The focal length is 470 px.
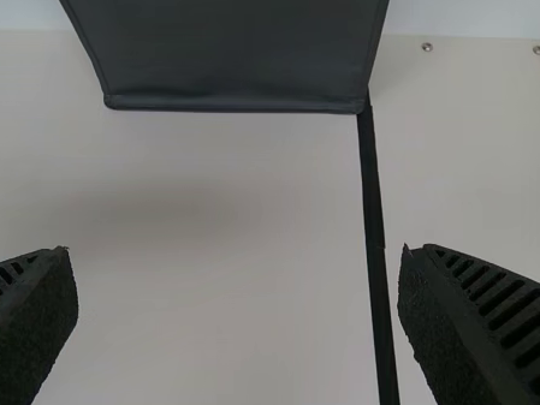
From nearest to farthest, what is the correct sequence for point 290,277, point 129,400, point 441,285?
1. point 441,285
2. point 129,400
3. point 290,277

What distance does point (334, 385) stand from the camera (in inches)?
15.87

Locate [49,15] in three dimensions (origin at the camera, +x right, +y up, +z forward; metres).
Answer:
(-0.268, 0.228, 0.584)

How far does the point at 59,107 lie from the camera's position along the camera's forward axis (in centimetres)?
54.4

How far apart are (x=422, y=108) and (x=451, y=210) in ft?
0.434

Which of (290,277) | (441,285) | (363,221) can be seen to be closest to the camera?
(441,285)

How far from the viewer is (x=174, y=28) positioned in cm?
44.6

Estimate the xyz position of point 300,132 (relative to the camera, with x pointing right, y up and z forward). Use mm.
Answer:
(33, 77, 530)

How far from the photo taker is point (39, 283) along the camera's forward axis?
0.315ft

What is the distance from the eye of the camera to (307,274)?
17.77 inches

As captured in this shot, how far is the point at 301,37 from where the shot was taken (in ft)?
1.508

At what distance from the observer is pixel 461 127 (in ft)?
1.755

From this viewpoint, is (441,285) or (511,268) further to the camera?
(511,268)

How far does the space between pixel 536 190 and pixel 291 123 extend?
0.272 m

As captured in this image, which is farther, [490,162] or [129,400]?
[490,162]

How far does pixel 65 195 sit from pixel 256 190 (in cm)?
19.8

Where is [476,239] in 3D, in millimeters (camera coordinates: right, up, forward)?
(208, -37, 470)

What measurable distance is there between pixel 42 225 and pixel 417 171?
39.3 cm

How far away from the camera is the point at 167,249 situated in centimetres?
46.2

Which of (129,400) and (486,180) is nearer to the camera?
(129,400)

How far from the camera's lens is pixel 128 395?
39.7 cm

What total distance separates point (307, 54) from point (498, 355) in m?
0.438

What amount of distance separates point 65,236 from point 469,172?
1.393 ft
